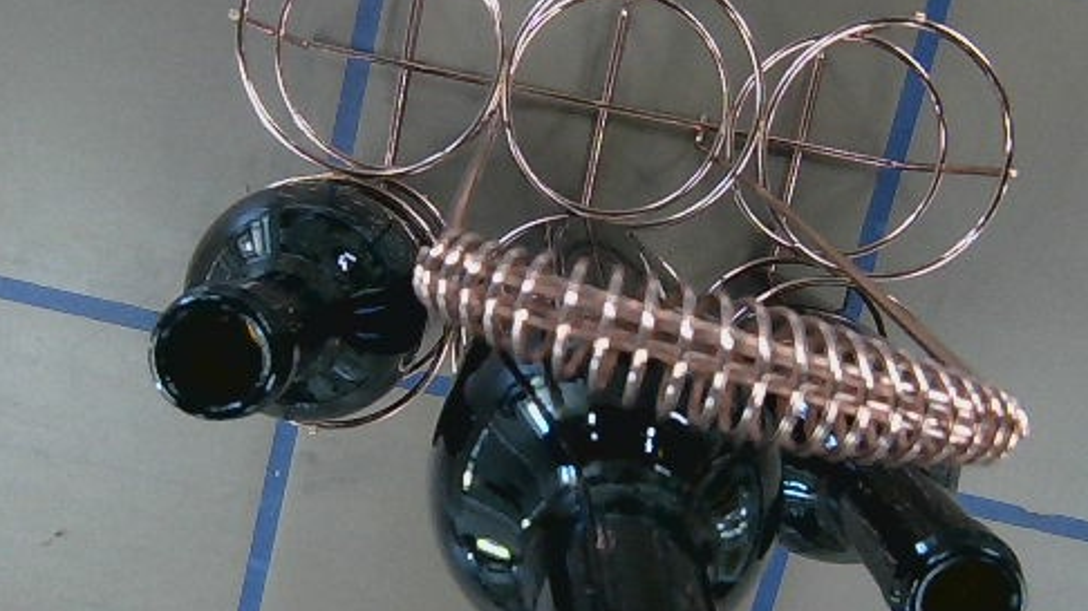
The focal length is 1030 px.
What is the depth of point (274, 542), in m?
0.486
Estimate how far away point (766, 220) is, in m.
0.462
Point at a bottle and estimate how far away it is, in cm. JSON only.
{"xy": [298, 316], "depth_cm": 22.8}
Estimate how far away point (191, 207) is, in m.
0.456
